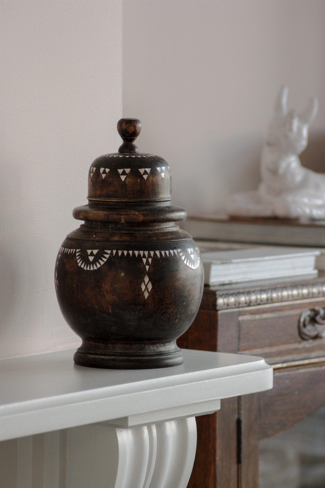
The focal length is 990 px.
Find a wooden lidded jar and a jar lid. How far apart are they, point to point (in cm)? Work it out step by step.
Wooden lidded jar: pixel (129, 263), depth ≈ 114.9 cm
Jar lid: pixel (129, 183), depth ≈ 117.0 cm
Difference in the image plane ≈ 9.4 cm
Depth difference = 117.0 − 114.9 = 2.1 cm
Distance = √(difference in the image plane² + depth difference²) = √(9.4² + 2.1²) = 9.6 cm
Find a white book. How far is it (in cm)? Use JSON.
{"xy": [258, 264], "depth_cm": 185.8}
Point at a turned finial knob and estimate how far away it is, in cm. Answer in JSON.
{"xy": [128, 134], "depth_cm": 121.1}
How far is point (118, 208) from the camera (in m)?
1.172
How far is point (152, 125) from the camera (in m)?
2.468
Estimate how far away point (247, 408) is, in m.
1.813
